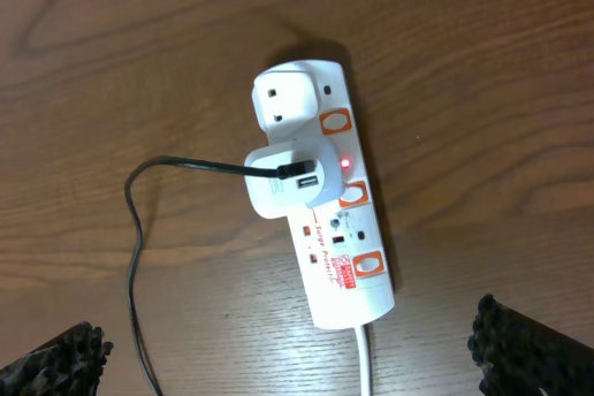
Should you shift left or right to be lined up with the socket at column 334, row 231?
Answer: Right
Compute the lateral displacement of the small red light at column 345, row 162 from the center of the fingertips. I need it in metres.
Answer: Right by 0.052m
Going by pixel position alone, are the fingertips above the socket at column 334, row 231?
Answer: No
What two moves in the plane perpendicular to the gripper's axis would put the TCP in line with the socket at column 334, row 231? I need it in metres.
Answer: Right by 0.045m and down by 0.064m
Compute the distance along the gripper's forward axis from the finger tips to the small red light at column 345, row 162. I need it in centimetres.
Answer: About 18.9cm
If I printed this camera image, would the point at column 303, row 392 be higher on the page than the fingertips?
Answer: No
